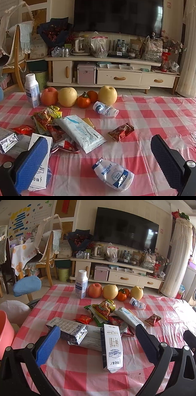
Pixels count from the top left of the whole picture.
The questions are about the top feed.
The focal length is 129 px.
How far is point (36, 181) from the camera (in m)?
0.204
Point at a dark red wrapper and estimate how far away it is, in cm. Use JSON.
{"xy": [120, 131], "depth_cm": 36.7}
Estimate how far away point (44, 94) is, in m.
0.479
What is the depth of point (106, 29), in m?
1.492
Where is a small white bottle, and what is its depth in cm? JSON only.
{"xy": [105, 109], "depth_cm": 47.5}
